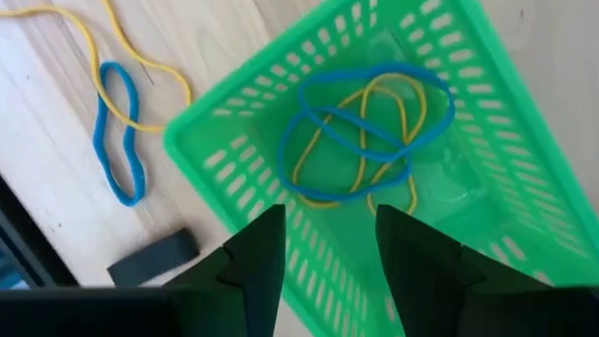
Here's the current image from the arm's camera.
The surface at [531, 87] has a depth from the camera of 15 centimeters.
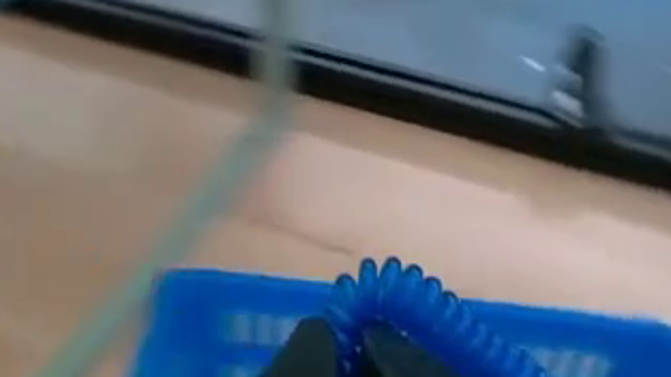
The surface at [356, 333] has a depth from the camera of 10 centimeters.
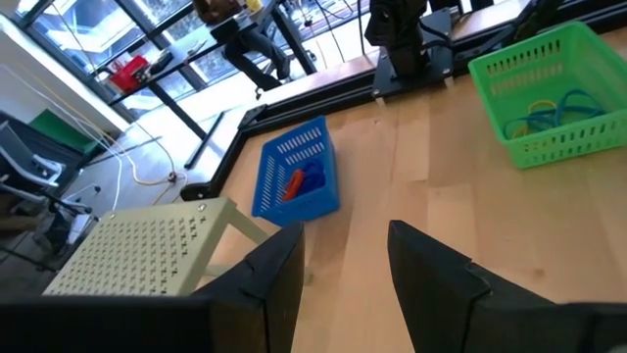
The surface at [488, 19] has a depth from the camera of 50 centimeters.
